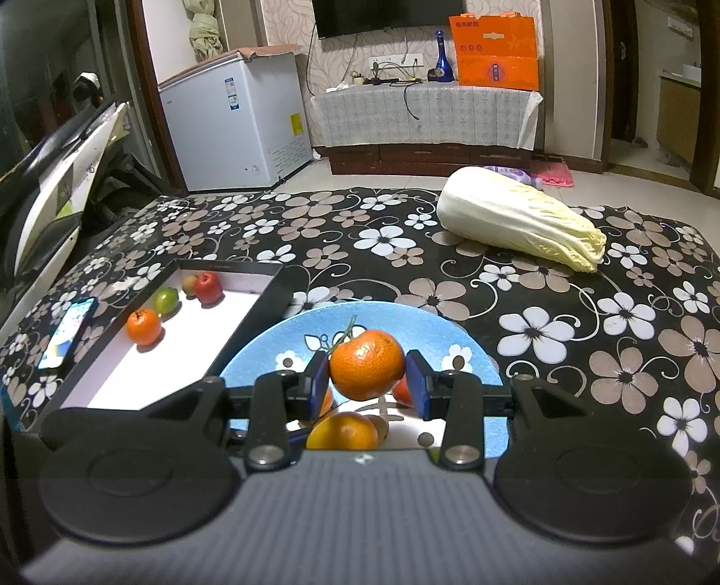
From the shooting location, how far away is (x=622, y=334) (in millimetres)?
242

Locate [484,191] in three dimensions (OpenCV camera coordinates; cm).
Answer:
(13.0, -9.3, 34.2)

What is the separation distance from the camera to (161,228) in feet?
1.919

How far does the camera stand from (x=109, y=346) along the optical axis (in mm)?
283

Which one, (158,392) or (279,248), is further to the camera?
(279,248)

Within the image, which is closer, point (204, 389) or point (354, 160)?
point (204, 389)

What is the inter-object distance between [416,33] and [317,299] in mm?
1984

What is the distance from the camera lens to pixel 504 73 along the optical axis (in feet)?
4.210

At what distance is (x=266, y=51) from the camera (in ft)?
5.060

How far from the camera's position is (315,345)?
27.6cm

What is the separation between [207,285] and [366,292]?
177mm

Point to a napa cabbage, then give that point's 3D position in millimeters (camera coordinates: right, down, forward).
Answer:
(513, 221), at (158, -60, 330)

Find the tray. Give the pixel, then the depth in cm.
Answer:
(189,356), 29.6 cm

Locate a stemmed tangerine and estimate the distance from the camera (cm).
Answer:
(367, 369), 13.4 cm

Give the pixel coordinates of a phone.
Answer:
(68, 331)

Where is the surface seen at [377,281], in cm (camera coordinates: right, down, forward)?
(1.3, 0.4, 35.8)

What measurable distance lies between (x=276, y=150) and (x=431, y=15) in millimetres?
1263

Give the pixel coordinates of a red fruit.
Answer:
(401, 392)

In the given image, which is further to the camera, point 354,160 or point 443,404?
point 354,160

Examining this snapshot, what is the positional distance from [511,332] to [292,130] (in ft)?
6.902

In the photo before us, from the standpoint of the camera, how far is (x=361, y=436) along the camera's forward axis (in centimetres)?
15.6

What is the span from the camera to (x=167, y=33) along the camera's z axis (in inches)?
62.88

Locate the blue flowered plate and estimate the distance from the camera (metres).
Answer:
(432, 335), 0.251 metres
